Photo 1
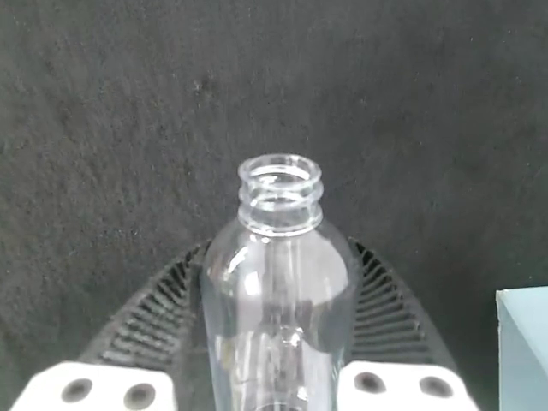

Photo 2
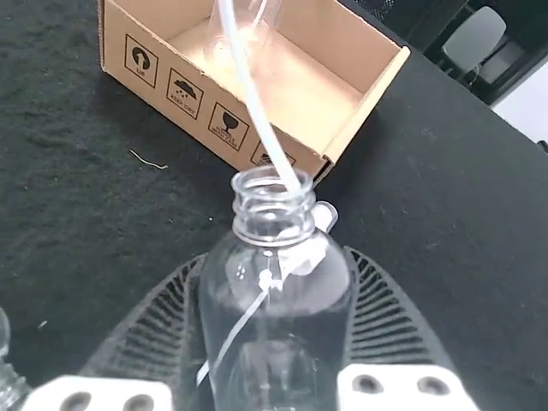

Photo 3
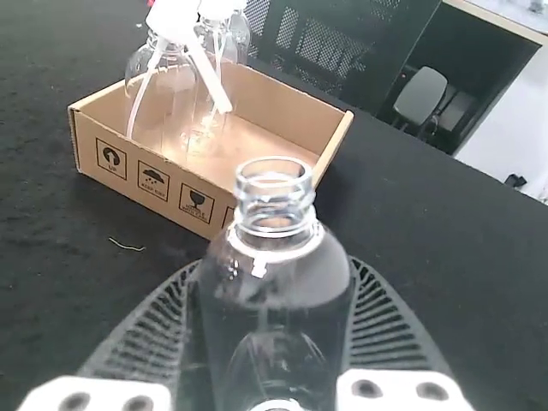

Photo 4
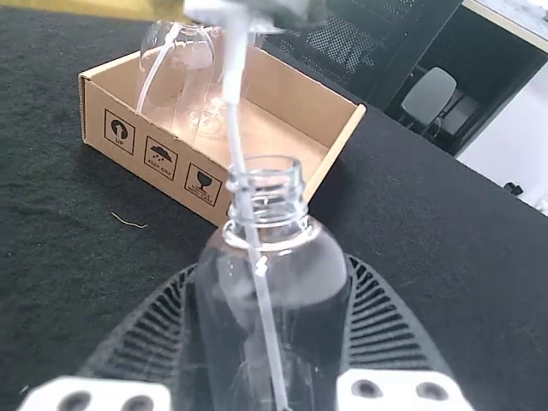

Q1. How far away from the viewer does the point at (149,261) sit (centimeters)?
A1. 21.8

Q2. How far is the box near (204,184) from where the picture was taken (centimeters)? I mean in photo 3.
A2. 22.7

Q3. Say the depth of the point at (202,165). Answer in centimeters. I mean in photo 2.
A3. 22.8

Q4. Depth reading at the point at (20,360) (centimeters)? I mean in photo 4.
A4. 17.1

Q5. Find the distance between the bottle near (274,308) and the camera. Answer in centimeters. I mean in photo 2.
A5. 12.1

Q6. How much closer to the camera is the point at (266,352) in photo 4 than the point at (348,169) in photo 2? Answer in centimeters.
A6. 17.2

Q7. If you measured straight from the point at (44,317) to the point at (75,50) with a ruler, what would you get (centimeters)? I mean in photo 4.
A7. 22.5

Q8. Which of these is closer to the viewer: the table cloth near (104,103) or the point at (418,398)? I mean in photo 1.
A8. point at (418,398)

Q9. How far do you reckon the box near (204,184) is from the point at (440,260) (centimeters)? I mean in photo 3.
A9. 18.1

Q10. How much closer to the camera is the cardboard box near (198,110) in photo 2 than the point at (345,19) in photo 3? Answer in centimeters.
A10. 33.4

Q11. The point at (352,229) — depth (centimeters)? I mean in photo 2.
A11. 24.4

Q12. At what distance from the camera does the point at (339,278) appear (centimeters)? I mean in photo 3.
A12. 10.3

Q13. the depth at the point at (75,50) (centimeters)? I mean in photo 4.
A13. 31.5

